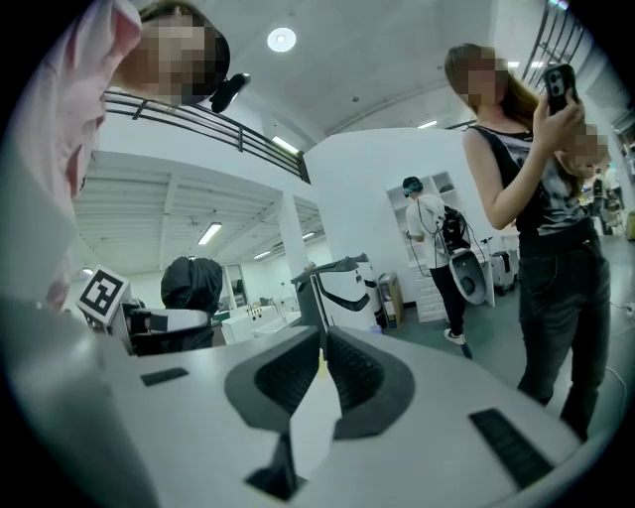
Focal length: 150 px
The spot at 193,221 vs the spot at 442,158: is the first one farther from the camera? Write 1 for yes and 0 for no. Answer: 1
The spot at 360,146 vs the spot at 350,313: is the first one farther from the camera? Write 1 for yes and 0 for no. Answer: 1
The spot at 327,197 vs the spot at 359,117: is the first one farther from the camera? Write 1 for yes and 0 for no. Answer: 0
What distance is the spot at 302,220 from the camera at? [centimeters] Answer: I'd estimate 452 centimetres.
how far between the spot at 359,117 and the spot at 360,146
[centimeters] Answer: About 389 centimetres.
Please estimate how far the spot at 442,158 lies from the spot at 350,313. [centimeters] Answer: 270 centimetres or so.
